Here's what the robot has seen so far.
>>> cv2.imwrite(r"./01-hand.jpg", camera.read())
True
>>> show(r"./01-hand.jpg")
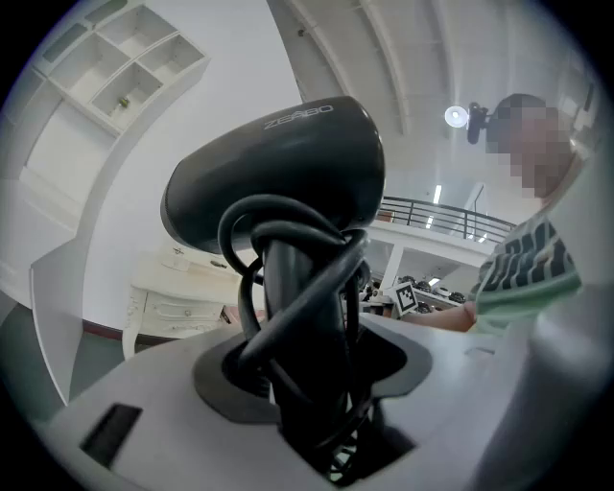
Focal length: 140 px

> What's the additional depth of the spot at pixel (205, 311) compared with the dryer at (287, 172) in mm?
roughly 564 mm
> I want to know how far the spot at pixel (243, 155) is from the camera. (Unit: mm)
roughly 79 mm
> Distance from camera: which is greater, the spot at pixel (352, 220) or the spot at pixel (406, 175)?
the spot at pixel (406, 175)
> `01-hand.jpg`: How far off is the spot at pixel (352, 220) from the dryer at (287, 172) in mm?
roughly 54 mm
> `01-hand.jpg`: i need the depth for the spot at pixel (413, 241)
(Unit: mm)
roughly 2685 mm
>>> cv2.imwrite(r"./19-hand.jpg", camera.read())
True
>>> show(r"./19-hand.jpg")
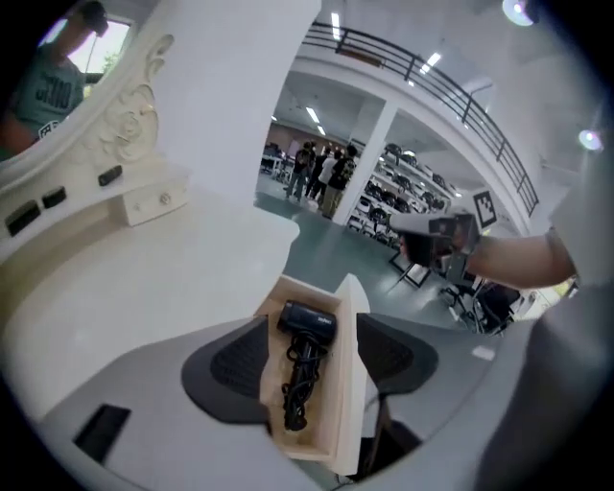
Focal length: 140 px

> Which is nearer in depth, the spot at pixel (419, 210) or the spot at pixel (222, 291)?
the spot at pixel (222, 291)
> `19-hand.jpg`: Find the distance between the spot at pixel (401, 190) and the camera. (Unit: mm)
roughly 2445 mm
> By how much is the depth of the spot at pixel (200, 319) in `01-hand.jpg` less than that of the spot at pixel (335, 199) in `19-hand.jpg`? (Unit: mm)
2402 mm
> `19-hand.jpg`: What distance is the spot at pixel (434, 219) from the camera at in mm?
roughly 173 mm
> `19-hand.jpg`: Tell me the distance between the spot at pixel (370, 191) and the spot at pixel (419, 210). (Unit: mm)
roughly 1134 mm
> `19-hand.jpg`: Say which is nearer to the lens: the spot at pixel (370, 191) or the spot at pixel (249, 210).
the spot at pixel (249, 210)
